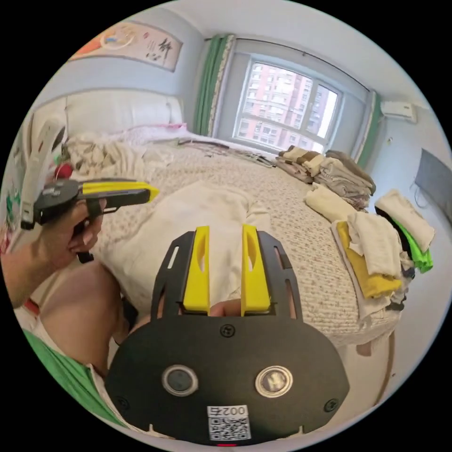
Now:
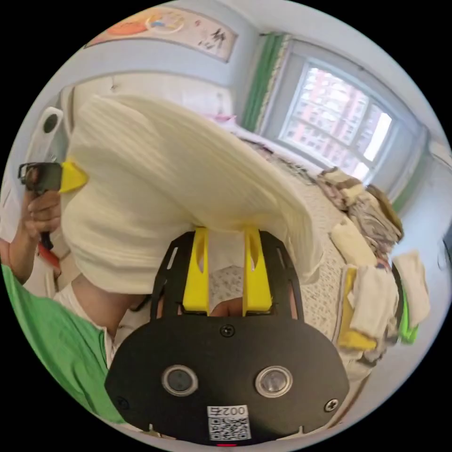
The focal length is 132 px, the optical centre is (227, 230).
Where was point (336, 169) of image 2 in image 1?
[292, 147]
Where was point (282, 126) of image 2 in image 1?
[233, 127]
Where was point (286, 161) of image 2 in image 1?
[243, 152]
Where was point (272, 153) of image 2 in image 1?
[228, 148]
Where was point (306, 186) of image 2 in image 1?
[268, 169]
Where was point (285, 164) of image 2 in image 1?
[242, 154]
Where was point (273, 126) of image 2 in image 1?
[225, 128]
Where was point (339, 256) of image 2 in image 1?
[322, 218]
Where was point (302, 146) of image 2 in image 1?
[256, 141]
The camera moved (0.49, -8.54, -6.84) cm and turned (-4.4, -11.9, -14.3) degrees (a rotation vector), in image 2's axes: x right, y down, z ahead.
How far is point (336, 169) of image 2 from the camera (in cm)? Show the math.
Same point in image 1: (292, 147)
Lens distortion: too large to triangulate
Estimated depth ~ 77.8 cm
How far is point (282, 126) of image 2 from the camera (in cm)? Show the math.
Same point in image 1: (233, 127)
Lens distortion: too large to triangulate
Estimated depth ~ 185.7 cm
